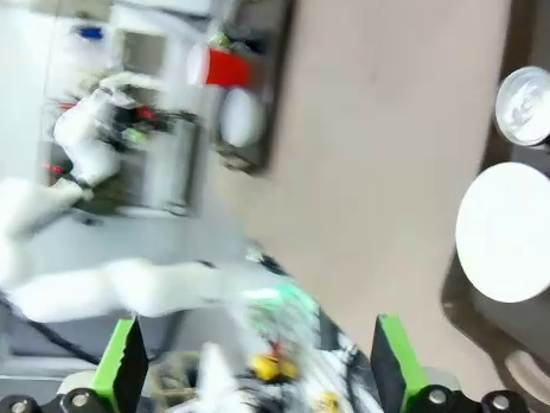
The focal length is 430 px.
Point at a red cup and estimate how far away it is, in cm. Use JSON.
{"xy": [212, 67], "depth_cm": 86.6}
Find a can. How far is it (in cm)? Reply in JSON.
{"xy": [542, 115], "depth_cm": 22.2}
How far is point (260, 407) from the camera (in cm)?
103.7
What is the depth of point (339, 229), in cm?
63.4
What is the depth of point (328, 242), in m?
0.659
